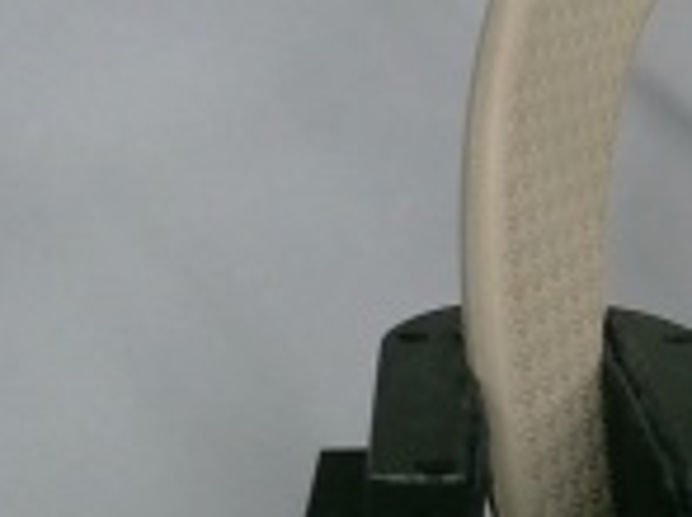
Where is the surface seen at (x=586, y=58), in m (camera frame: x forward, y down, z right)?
(0.093, -0.018, 0.022)

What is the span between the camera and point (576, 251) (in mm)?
90

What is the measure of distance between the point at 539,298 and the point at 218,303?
0.092m

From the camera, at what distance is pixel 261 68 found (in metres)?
0.202

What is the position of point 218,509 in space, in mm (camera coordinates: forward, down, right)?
(151, 37, -18)

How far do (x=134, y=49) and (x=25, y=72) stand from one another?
2.0 centimetres

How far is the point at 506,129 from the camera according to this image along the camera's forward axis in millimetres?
86

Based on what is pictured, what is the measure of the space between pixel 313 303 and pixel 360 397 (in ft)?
0.063

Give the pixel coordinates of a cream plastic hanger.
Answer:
[553, 242]

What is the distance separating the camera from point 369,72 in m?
0.203

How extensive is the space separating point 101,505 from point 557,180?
0.092 metres

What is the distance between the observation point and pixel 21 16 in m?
0.206

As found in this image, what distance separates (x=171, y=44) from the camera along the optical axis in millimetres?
204

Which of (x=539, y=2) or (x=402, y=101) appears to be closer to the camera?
(x=539, y=2)

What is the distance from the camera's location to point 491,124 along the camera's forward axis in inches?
3.39

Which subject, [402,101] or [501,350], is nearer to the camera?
[501,350]

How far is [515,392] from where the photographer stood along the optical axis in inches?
3.36
